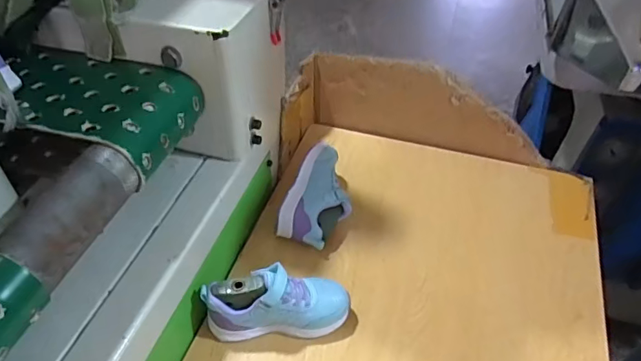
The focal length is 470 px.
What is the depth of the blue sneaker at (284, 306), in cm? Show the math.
Edges: (203, 303), (349, 296)
Physical size parallel to the image plane ≈ 17.4 cm
Apparent size = √((349 − 203)² + (303 − 296)²) = 146 px
Distance from the camera = focal length × physical size ÷ apparent size = 470 × 17.4 ÷ 146 = 56.0 cm
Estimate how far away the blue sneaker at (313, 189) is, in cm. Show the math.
Edges: (333, 146), (286, 239)
Physical size parallel to the image plane ≈ 14.9 cm
Apparent size = √((333 − 286)² + (239 − 146)²) = 104 px
Distance from the camera = focal length × physical size ÷ apparent size = 470 × 14.9 ÷ 104 = 67.3 cm
